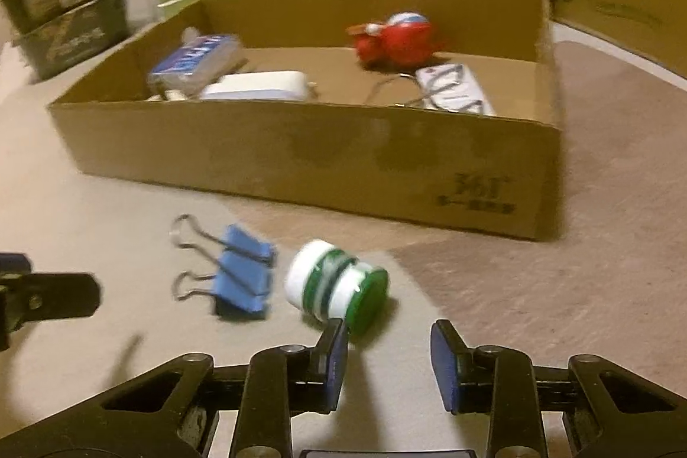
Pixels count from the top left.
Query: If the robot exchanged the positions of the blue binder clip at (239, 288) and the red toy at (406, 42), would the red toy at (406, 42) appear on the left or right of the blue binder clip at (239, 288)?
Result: left
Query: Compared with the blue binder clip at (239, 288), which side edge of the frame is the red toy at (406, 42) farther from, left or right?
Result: left
